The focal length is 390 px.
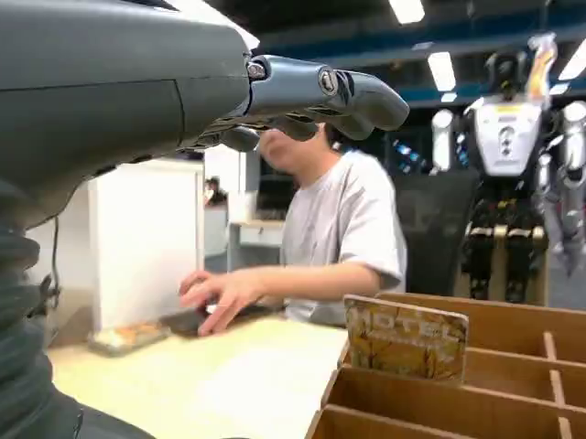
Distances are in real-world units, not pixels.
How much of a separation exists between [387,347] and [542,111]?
1.917m

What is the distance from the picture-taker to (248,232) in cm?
288.8

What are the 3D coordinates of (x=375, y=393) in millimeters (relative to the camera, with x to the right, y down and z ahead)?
(41, 87, 193)

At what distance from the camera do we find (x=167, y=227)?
0.619 m

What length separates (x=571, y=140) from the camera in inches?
65.66

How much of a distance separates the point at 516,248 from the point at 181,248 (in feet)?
5.725

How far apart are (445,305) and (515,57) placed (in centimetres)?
203.7

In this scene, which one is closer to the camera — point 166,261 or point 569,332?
point 569,332

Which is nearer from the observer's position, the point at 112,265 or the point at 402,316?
the point at 402,316

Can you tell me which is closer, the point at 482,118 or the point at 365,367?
the point at 365,367

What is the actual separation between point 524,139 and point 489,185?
27.3 centimetres

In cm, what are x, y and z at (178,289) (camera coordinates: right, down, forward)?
(-18.4, 11.3, 63.6)

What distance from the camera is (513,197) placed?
6.207 feet

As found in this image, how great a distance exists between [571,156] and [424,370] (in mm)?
1910

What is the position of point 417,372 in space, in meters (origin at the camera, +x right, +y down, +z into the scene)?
(0.060, 0.074, 0.185)

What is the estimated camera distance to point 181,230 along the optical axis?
64.7cm

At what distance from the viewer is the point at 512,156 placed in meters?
1.726

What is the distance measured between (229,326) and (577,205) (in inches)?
70.22

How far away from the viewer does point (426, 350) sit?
6.87 inches

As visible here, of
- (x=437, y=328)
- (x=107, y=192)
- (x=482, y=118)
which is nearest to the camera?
(x=437, y=328)

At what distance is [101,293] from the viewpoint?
0.523 metres

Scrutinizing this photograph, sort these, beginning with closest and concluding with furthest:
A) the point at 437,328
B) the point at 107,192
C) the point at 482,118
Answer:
the point at 437,328
the point at 107,192
the point at 482,118

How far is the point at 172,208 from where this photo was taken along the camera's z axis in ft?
2.066
